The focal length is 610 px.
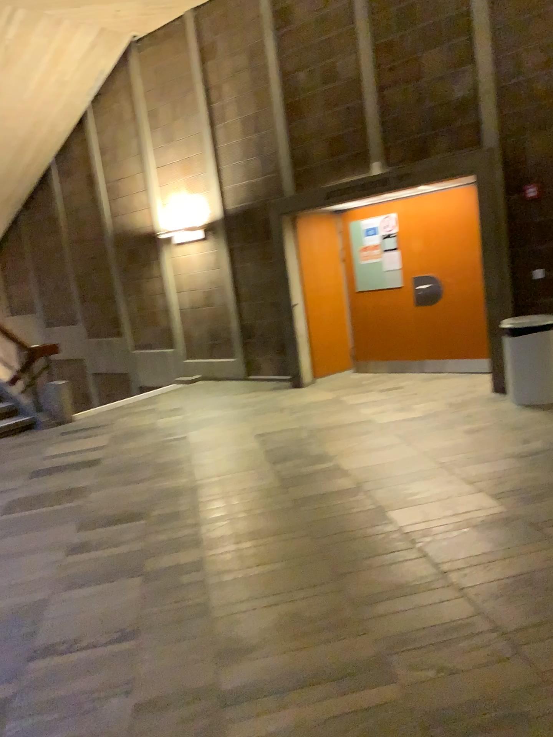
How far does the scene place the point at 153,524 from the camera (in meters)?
3.76

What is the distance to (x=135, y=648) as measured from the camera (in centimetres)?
249

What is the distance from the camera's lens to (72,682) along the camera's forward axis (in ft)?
7.59

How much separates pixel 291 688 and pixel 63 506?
8.57 ft

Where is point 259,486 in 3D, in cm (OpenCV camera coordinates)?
(-11, 86, 417)

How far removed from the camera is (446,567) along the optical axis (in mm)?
2811

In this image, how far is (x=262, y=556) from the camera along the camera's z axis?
3.16 m

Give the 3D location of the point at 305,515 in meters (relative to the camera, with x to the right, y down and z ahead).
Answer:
(0.18, 0.91, 3.60)

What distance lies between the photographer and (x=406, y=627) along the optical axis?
7.85ft

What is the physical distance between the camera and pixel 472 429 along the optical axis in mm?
4875

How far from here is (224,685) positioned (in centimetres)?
219

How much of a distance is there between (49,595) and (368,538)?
5.35 feet

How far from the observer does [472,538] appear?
3.06 m

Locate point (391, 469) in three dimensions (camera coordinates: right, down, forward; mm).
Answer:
(799, 747, 4195)

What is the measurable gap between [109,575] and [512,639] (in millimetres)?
1953

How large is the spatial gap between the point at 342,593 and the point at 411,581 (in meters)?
0.31
